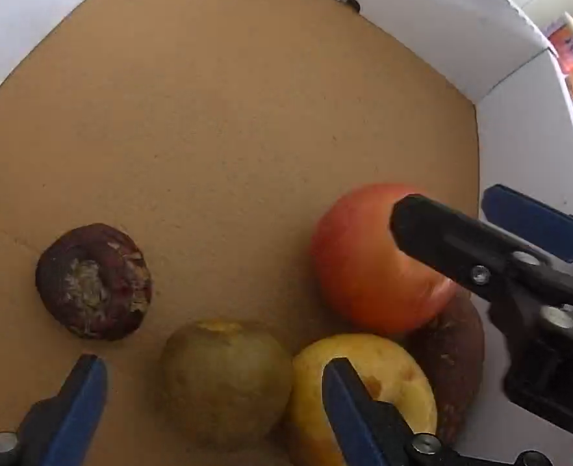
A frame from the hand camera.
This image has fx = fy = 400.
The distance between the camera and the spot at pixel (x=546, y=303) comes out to 8 centimeters.
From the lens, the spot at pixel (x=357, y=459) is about 8 centimeters away.
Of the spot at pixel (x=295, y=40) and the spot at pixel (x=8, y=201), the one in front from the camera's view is the spot at pixel (x=8, y=201).
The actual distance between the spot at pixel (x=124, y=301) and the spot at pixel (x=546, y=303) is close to 12 centimeters.
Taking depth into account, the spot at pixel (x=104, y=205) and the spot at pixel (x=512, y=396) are 16 centimeters apart.
